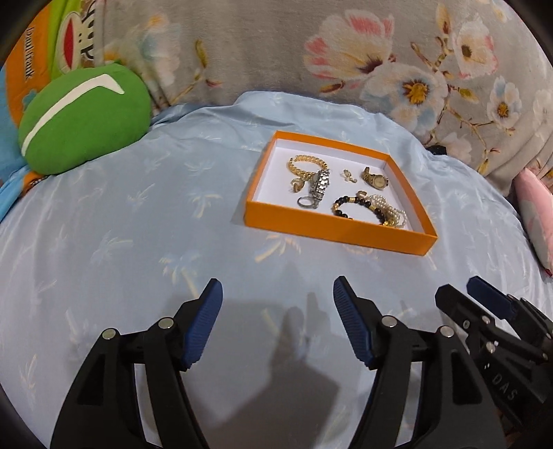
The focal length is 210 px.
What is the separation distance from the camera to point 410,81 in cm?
31.1

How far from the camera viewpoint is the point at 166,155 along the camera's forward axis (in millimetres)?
295

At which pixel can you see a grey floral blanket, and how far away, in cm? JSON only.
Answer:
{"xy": [310, 48], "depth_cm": 30.8}

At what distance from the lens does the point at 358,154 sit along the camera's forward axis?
0.334 m

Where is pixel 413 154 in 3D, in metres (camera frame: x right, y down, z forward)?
(0.272, -0.137, 0.341)

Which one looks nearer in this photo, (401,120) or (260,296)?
(260,296)

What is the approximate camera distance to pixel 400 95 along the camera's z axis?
346mm

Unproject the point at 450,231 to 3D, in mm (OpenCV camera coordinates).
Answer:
(261, 11, 240)

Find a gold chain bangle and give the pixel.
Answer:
[305, 162]

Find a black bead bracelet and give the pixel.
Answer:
(355,206)

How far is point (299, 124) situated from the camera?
1.226 ft

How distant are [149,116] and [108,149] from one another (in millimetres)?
136

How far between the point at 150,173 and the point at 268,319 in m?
0.252

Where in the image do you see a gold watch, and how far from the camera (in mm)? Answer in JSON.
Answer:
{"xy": [375, 179], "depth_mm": 282}

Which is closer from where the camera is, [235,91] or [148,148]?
[148,148]

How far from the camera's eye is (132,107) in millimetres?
324

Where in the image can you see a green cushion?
[83,117]

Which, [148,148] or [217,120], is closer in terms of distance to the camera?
[148,148]

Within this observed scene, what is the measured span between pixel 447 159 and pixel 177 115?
0.695 m

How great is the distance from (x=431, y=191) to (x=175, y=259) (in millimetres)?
389

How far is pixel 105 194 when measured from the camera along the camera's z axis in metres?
0.213

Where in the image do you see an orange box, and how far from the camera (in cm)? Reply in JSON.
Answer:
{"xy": [331, 231], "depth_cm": 19.3}

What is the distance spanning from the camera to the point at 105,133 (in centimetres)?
28.4
